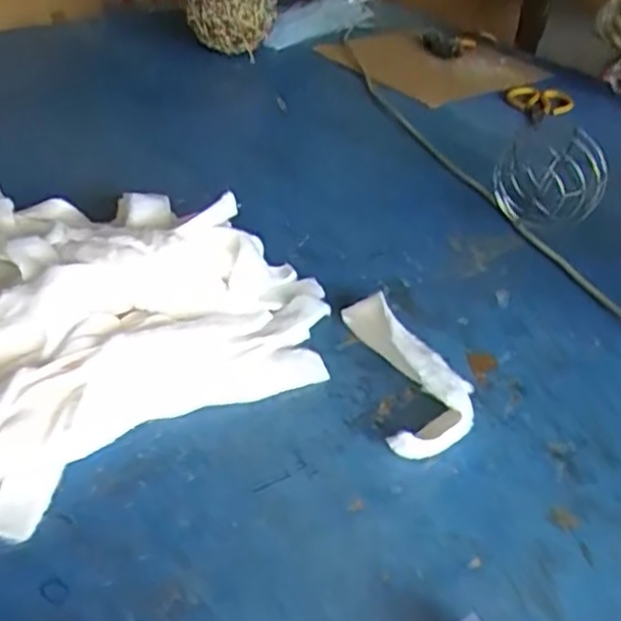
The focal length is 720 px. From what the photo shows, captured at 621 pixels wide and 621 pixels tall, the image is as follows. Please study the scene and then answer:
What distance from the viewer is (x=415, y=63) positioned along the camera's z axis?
145.1cm

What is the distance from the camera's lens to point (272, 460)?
1.732 ft

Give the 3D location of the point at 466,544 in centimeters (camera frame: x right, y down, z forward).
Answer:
(10.3, 15.6, 47.5)

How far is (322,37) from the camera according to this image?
5.341 feet

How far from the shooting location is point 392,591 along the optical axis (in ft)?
1.457

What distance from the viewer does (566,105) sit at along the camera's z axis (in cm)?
123.9

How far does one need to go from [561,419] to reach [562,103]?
33.18 inches

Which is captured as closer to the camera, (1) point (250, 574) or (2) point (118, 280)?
(1) point (250, 574)

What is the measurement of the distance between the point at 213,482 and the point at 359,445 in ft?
0.373

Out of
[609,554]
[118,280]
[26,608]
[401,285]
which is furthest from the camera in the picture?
[401,285]

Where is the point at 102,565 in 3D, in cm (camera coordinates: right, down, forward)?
(-12.9, 15.8, 44.3)

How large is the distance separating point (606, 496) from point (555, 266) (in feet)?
1.136

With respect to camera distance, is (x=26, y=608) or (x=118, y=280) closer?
(x=26, y=608)

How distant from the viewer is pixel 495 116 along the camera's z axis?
1238mm

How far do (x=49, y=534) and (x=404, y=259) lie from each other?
1.512 feet

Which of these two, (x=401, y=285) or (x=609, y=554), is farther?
(x=401, y=285)

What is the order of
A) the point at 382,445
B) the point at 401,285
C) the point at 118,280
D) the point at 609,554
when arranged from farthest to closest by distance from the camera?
the point at 401,285, the point at 118,280, the point at 382,445, the point at 609,554

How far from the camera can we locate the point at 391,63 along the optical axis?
1443mm

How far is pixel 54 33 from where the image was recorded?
4.545 ft

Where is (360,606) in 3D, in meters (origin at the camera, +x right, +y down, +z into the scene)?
(0.030, 0.180, 0.434)

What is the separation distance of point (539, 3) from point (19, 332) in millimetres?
2062

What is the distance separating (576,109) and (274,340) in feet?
2.834

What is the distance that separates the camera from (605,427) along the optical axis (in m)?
0.575
